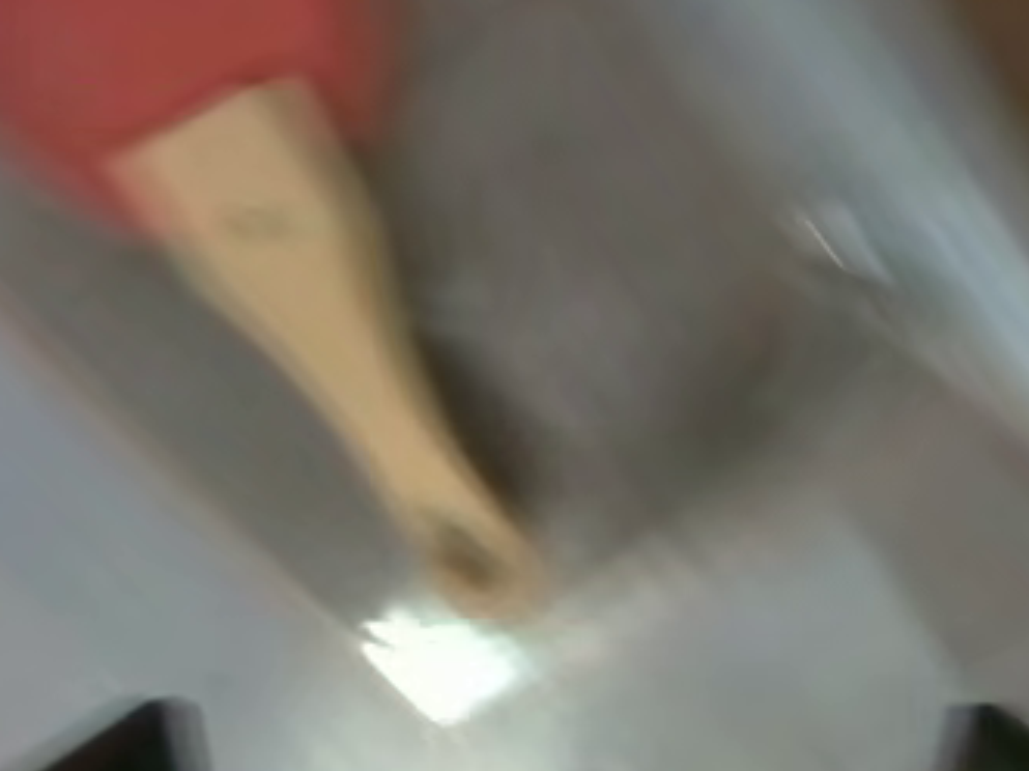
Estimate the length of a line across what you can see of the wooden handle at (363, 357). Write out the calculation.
True size ≈ 14.0 cm
Endpoints: (199, 115), (529, 601)
Size in pixels = √((529 - 199)² + (601 - 115)²) = 587 px
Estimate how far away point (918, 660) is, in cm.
26.6
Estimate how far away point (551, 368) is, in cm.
23.9
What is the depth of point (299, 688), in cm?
27.0
